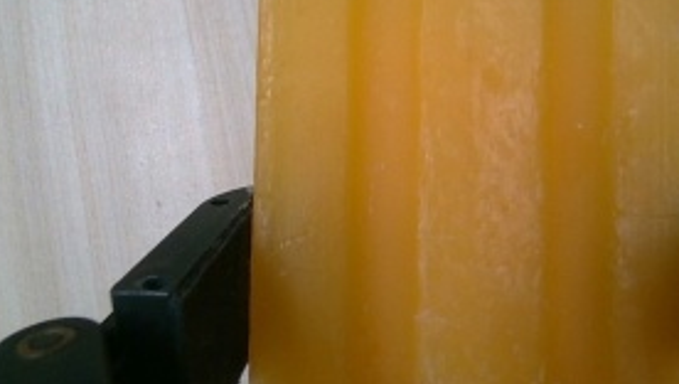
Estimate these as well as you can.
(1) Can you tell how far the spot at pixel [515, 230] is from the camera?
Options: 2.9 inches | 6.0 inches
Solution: 2.9 inches
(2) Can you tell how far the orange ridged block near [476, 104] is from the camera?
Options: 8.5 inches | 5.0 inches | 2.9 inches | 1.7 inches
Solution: 2.9 inches
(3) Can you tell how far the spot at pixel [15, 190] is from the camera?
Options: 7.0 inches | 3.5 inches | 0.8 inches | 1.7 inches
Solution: 7.0 inches
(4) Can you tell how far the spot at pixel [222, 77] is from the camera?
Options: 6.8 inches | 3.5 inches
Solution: 6.8 inches
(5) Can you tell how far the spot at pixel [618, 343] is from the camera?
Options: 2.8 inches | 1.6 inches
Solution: 2.8 inches
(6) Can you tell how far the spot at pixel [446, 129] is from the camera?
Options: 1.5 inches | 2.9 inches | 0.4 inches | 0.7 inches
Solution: 2.9 inches
